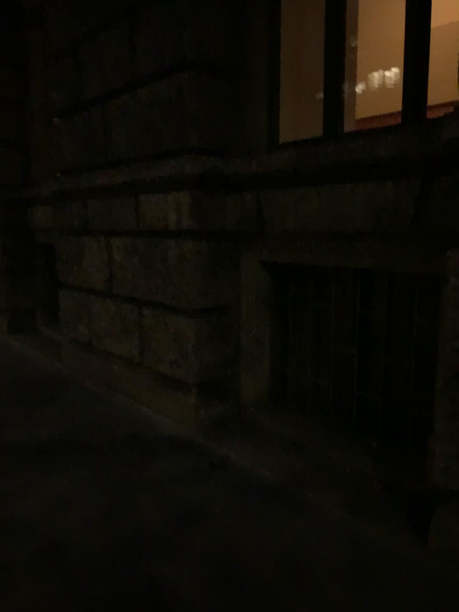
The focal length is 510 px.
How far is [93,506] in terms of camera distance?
8.47 feet

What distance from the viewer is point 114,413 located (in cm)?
383

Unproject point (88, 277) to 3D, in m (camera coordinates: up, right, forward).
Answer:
(0.19, -1.23, 4.50)

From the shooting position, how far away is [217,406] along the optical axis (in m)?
3.50

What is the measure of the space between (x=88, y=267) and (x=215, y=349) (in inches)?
64.7

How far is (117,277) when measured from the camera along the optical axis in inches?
160

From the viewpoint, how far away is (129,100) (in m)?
3.65

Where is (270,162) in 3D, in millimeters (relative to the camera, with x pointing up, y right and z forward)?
(796, 242, 2975)

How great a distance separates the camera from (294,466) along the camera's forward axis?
2865 millimetres

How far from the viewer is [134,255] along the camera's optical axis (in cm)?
383

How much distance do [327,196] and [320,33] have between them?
2.03 m

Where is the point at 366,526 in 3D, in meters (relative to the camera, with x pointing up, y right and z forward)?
(-1.03, 0.62, 2.33)

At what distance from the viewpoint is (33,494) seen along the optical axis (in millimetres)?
2711

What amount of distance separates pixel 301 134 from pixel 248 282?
54.4 inches

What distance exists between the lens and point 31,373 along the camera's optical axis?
4.84 metres
